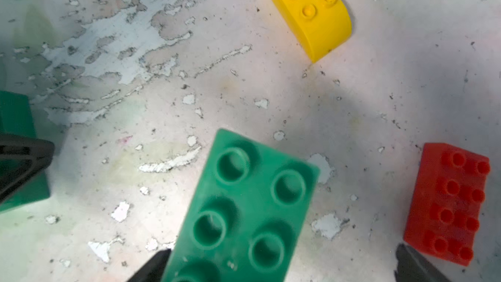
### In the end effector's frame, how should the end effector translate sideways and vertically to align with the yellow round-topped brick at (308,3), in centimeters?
Move the gripper 1.8 centimeters to the right and 7.6 centimeters up.

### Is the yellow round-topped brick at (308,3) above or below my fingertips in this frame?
The yellow round-topped brick at (308,3) appears above the fingertips in the frame.

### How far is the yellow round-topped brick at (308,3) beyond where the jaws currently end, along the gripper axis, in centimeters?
Around 11.0 centimeters to go.

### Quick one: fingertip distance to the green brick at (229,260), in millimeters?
It measures 34 millimeters.

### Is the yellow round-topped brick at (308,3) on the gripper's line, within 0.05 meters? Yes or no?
no

